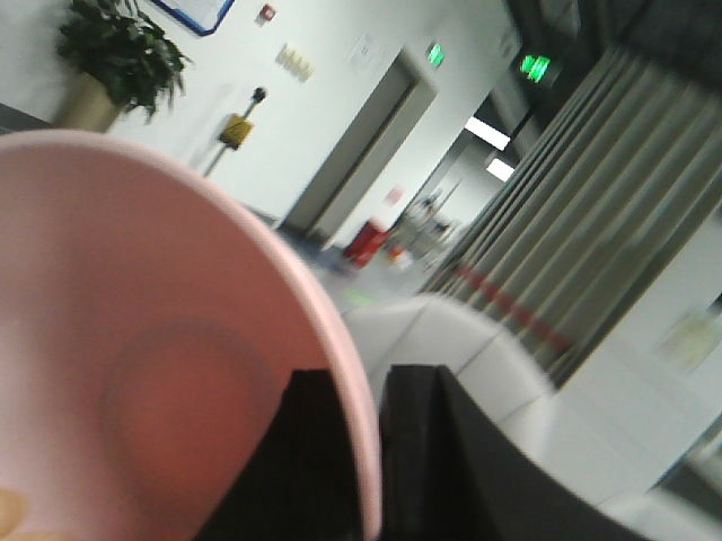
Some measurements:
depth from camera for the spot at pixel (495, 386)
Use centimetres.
I'd say 109.9 cm.
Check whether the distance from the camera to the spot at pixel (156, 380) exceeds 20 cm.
No.
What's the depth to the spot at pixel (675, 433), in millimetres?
Depth: 2534 mm.
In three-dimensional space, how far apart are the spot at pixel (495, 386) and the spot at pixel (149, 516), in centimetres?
My estimate is 102.3 cm.
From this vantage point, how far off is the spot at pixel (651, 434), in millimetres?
The spot at pixel (651, 434) sits about 2579 mm away.
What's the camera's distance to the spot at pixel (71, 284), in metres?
Roughly 0.144 m.
